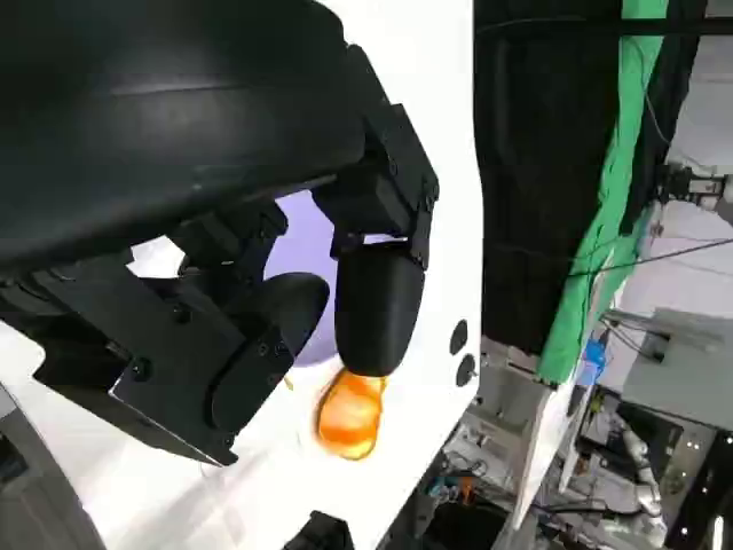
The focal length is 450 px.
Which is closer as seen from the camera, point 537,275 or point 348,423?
point 348,423

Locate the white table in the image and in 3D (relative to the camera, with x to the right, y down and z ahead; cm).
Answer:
[435, 70], at (6.5, -21.1, 45.8)

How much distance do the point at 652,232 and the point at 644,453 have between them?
0.789 meters

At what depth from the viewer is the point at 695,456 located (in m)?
2.360

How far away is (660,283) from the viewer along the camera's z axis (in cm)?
171.8

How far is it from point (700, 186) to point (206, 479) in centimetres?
120.5

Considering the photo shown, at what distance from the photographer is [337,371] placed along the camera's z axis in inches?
17.46

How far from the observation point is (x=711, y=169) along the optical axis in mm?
1033

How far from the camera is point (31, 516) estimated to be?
85.4 cm

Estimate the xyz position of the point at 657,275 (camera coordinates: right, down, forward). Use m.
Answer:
(1.093, -0.005, 1.712)

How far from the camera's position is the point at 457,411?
75.1cm

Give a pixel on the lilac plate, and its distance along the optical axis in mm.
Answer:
(299, 234), 352 mm

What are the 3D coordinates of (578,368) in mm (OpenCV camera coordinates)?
(561, 250, 1220)

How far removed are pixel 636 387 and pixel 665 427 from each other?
0.833 m

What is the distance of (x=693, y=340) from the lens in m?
1.206

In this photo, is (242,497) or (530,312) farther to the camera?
(530,312)

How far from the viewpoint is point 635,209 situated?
1.076 metres

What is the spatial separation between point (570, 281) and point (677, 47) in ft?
1.723

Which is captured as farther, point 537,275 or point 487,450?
point 487,450

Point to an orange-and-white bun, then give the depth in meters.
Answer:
[349, 417], 0.428 meters
